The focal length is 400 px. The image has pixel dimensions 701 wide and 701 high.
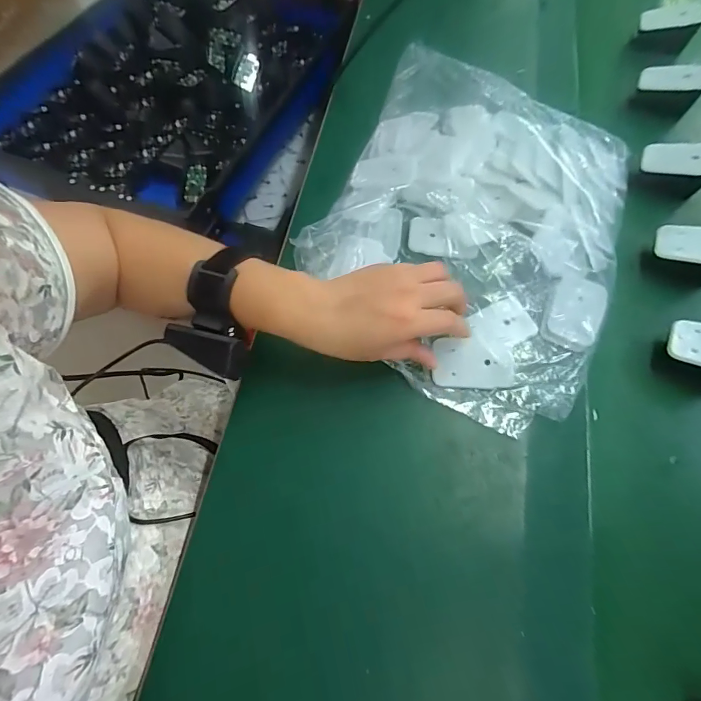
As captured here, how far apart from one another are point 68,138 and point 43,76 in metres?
0.135

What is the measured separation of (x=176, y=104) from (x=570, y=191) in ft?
2.139

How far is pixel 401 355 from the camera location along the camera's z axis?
317 mm

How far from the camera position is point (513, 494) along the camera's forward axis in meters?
0.313

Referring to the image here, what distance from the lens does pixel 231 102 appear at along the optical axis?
2.295 feet

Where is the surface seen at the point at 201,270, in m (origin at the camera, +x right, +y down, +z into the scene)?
(-0.110, -0.059, 0.299)

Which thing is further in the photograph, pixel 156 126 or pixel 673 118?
pixel 156 126

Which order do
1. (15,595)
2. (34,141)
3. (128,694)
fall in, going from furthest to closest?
(34,141), (128,694), (15,595)

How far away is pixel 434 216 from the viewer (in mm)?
403

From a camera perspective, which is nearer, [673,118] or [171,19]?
[673,118]

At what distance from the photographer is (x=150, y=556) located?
0.311 meters

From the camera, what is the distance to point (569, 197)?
1.273 ft

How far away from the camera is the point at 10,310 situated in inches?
7.65

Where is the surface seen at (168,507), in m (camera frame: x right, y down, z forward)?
(-0.153, 0.132, 0.339)

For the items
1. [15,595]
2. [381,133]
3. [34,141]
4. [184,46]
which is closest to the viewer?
[15,595]

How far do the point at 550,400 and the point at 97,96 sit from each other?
2.726 ft

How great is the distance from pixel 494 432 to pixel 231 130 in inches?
25.23

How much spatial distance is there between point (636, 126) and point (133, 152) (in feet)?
2.334

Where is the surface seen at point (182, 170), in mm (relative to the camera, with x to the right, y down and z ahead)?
(-262, -281, 630)

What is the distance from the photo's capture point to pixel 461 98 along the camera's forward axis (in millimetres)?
433

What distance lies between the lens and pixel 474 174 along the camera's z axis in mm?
412

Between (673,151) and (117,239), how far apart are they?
53.1 cm

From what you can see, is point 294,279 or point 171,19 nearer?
point 294,279
